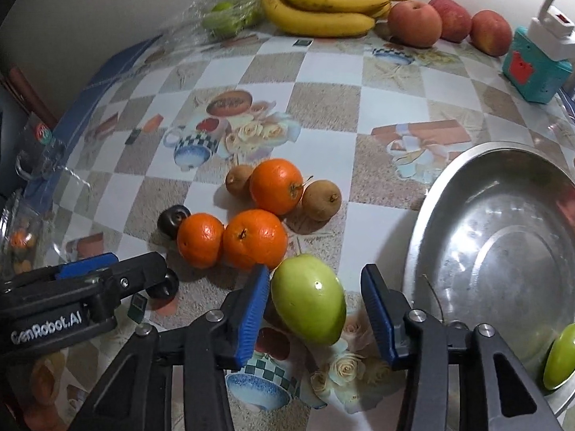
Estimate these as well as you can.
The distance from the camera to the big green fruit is 11.4 centimetres.
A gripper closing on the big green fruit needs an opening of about 3.7 centimetres.
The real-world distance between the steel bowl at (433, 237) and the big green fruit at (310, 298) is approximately 8.3 centimetres.
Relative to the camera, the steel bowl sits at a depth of 13.6 centimetres.
